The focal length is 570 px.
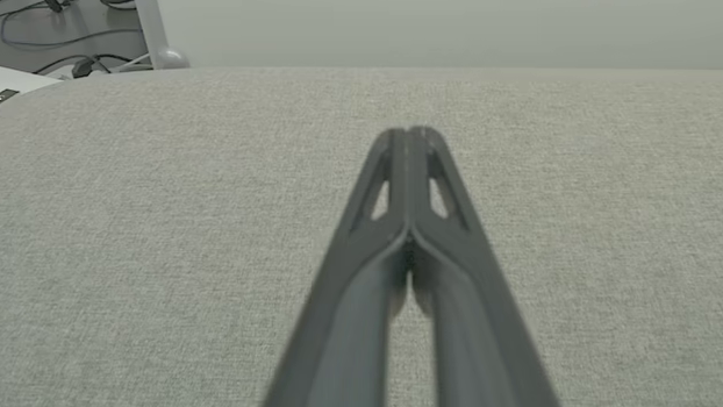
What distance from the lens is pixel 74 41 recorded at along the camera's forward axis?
4.161 ft

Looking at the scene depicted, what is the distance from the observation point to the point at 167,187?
33.1cm

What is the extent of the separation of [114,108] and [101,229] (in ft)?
0.416

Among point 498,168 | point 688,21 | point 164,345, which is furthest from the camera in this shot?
point 688,21

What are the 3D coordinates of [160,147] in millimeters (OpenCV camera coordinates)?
(-127, -36, 361)

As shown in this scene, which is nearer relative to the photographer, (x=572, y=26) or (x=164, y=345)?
(x=164, y=345)

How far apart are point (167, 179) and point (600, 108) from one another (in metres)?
0.277

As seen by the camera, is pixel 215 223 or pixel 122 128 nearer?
pixel 215 223

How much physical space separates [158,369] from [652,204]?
0.818 feet

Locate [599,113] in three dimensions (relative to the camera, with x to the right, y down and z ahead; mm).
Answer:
(156, -59, 361)

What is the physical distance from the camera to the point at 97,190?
1.094 ft

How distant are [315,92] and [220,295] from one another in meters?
0.179

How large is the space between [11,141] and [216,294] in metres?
0.221

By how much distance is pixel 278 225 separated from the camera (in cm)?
30.0

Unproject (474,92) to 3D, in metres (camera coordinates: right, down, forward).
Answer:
(0.080, -0.078, 0.388)

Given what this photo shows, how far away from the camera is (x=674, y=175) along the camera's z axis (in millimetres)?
310

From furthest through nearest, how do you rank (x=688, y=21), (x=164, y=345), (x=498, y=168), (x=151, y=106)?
1. (x=688, y=21)
2. (x=151, y=106)
3. (x=498, y=168)
4. (x=164, y=345)

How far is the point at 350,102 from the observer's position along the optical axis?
386 mm

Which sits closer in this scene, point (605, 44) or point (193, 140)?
point (193, 140)

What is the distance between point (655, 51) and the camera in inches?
22.51

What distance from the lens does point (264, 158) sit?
343 millimetres

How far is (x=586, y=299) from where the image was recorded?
0.834ft

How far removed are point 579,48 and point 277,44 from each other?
1.098 ft
